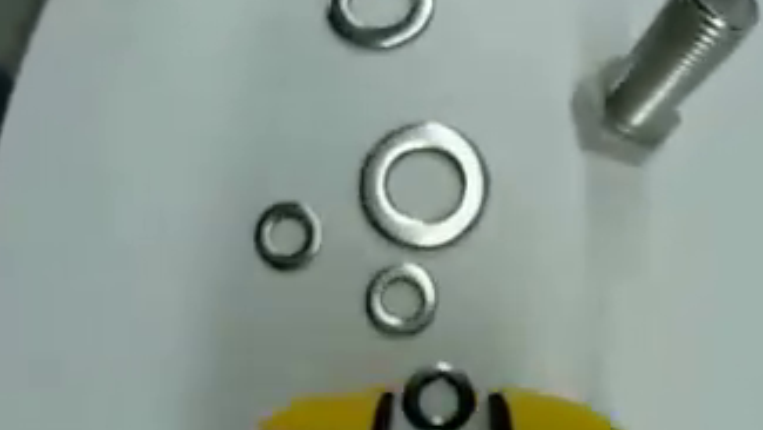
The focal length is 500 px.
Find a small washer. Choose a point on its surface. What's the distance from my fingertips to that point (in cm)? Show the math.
Where the fingertips would meet: at (435, 404), depth ≈ 12.5 cm
Small washer: at (287, 212), depth ≈ 13.6 cm
Forward = object depth - fingertip depth = 13.6 - 12.5 = 1.1 cm
Right of the fingertips ≈ -4.1 cm
Down from the fingertips ≈ -5.2 cm
Distance = √(forward² + right² + down²) = √(1.1² + (-4.1)² + (-5.2)²) = 6.7 cm
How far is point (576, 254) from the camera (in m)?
0.13
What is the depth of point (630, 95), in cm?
12.1
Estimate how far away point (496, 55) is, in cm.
15.2
